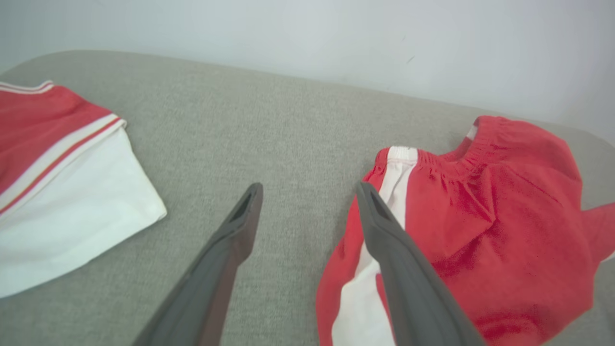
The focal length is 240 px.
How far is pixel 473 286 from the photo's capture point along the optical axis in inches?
6.12

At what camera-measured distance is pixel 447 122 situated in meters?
0.319

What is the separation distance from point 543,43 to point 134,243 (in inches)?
28.38

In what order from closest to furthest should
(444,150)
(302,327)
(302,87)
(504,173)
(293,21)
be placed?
1. (302,327)
2. (504,173)
3. (444,150)
4. (302,87)
5. (293,21)

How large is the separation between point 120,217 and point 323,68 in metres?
0.443

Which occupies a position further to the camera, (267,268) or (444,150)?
(444,150)

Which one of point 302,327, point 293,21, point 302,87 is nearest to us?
point 302,327

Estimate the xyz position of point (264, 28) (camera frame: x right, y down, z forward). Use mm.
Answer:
(-81, -282, 417)

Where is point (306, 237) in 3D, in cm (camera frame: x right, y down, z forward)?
(-0.2, 4.3, 18.1)

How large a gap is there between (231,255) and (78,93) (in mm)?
319

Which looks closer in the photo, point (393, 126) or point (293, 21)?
point (393, 126)

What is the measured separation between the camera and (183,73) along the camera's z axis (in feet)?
0.977

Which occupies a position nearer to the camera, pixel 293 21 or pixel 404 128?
pixel 404 128

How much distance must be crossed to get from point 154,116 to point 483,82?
0.622m

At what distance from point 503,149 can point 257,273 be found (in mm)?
272

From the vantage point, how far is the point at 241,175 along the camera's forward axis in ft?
0.675

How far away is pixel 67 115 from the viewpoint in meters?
0.194

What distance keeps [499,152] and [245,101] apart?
284mm

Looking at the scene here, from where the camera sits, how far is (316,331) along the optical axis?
0.149 meters

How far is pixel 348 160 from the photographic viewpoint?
23.7cm

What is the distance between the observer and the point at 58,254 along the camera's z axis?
0.140 meters

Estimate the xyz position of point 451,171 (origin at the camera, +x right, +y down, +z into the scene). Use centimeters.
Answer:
(13.2, -1.0, 21.3)

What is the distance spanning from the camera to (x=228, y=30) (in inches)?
16.50
